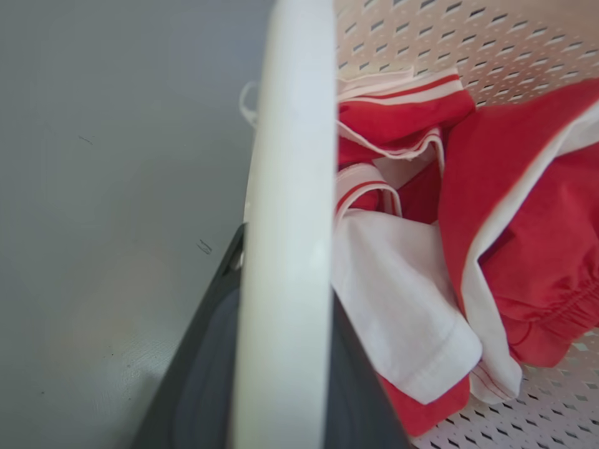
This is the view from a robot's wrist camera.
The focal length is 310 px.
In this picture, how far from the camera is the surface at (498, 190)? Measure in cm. The surface at (498, 190) sits 13.9 cm from the camera.
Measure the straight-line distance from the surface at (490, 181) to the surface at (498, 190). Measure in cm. In the real scene, the surface at (490, 181) and the surface at (498, 190) are separated by 0.7 cm, point to point.
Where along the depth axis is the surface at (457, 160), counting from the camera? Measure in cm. In camera coordinates, the surface at (457, 160) has a depth of 16.5 cm.
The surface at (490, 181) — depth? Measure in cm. The distance from the camera to the surface at (490, 181) comes out to 14.5 cm.
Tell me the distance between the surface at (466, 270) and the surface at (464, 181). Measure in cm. Straight-line distance, the surface at (466, 270) to the surface at (464, 181): 4.3 cm.
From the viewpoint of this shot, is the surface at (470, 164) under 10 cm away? no
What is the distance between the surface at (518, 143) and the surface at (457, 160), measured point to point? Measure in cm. Between the surface at (518, 143) and the surface at (457, 160), the distance is 2.8 cm.
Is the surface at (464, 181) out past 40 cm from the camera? no
